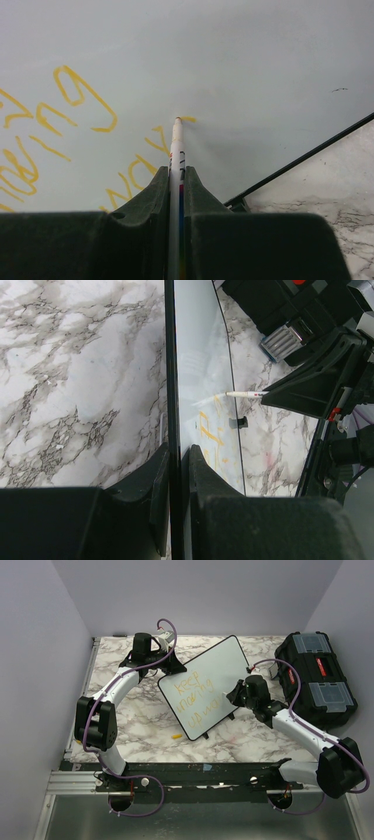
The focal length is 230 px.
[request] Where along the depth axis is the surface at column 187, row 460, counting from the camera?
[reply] Roughly 13.6 centimetres
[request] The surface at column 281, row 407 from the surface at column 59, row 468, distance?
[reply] Roughly 29.4 centimetres
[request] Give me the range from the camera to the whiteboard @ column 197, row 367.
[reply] Roughly 18.7 centimetres
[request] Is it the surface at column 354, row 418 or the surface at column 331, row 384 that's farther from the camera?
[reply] The surface at column 354, row 418
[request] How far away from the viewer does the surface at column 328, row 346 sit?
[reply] Roughly 27.3 centimetres
